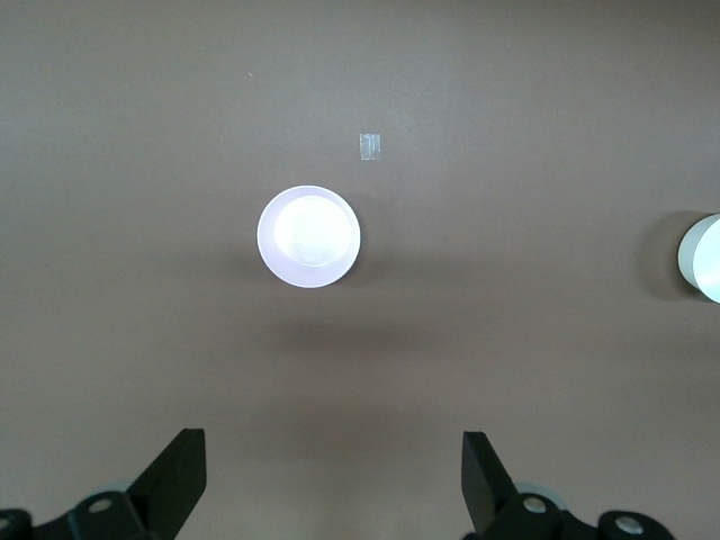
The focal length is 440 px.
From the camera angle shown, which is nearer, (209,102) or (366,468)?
(209,102)

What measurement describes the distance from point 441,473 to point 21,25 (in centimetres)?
77.4

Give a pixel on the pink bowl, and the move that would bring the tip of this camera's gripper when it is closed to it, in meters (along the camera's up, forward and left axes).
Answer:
(309, 236), offset (0.110, 0.382, 0.057)

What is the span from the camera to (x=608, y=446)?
619 mm

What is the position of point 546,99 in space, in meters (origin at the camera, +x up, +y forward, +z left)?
(0.210, 0.519, -0.219)

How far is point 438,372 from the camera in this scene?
23.48 inches

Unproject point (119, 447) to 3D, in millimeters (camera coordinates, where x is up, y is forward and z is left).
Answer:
(-248, 622, 351)

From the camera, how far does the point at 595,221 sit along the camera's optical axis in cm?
55.3

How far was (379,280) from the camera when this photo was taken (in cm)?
57.0

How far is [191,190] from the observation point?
0.543 m

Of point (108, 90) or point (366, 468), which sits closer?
point (108, 90)

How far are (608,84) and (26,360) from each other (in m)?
0.832

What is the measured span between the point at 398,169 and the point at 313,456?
0.416m

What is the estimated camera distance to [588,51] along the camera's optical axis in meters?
0.508

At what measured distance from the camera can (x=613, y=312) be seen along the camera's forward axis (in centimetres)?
58.1

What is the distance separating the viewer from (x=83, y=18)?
496mm

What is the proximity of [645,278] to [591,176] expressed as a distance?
0.159m

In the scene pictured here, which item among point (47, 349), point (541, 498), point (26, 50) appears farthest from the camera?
point (47, 349)
